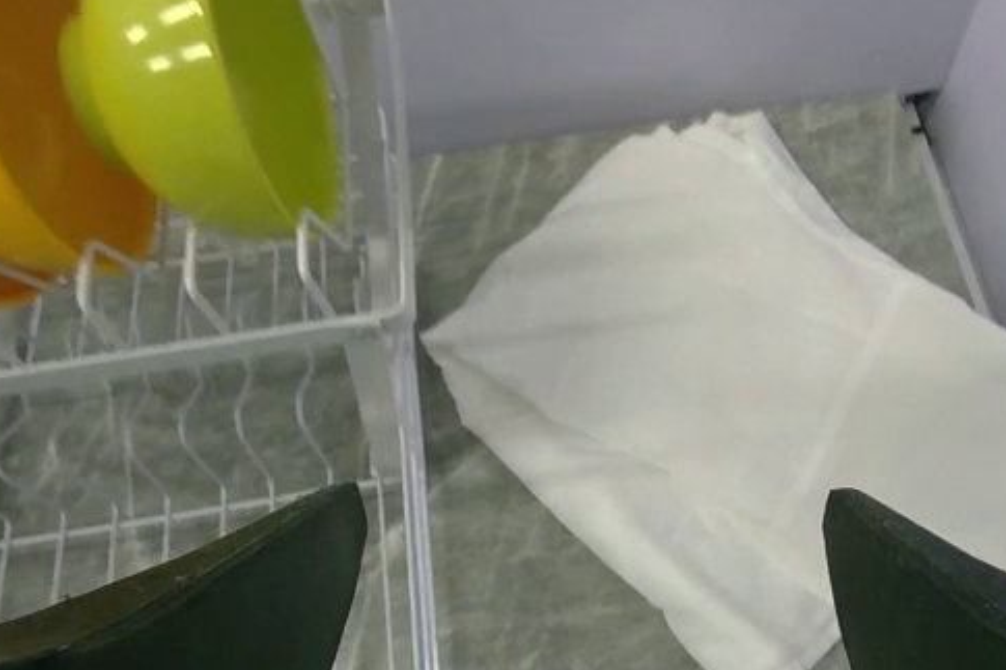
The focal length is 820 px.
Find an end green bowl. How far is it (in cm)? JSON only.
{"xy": [218, 69], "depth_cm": 22.6}
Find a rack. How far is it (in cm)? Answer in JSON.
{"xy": [382, 328], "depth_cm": 28.7}
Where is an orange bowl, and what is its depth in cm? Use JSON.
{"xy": [11, 98], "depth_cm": 24.1}
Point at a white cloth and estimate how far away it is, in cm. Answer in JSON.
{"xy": [766, 411], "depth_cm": 45.8}
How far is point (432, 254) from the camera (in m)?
0.537
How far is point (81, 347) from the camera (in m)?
0.490
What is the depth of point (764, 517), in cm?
43.8
